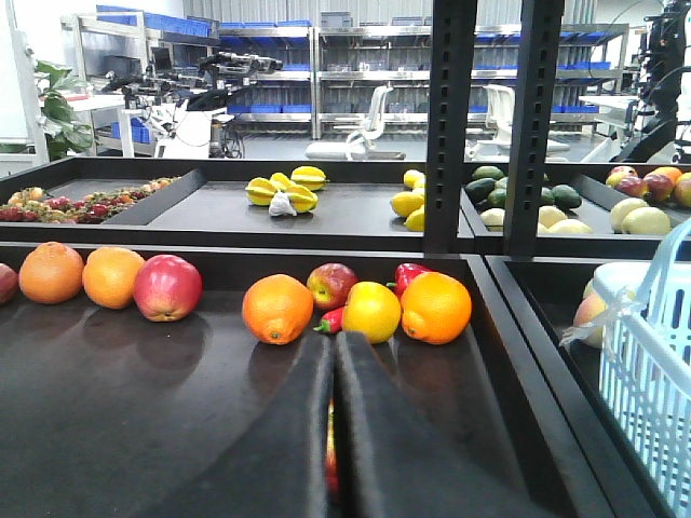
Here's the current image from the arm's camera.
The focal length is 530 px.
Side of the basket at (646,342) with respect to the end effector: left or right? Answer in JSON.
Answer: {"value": "right"}
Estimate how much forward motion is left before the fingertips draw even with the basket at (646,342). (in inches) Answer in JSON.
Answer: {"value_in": 10.5}
